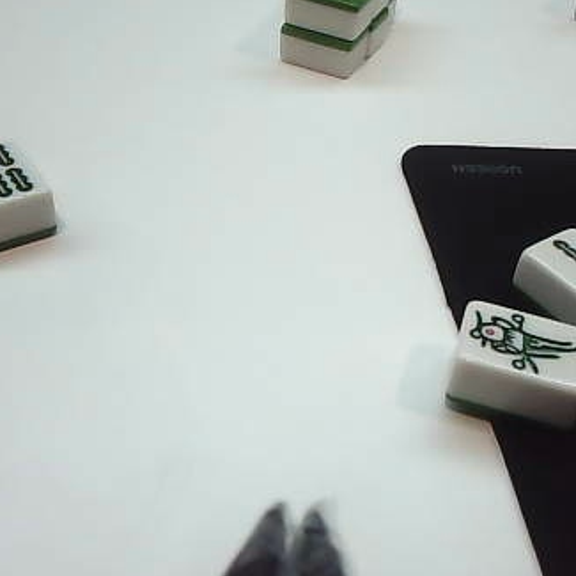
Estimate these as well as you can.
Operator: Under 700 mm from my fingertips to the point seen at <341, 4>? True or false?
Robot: true
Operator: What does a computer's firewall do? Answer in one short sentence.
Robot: It monitors network traffic and blocks connections that its rules don't allow.
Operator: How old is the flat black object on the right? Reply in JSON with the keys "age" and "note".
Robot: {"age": null, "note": "The photo can't show how old it is."}
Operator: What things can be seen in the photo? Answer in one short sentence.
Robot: There are several white and green mahjong tiles, a flat black object, a white surface and two dark gripper tips.
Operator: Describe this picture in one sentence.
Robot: A gripper's dark tips point over a white surface where mahjong tiles lie around, some of them resting on a flat black object at the right.
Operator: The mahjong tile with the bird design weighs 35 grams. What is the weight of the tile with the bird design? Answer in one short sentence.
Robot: It weighs 35 grams.
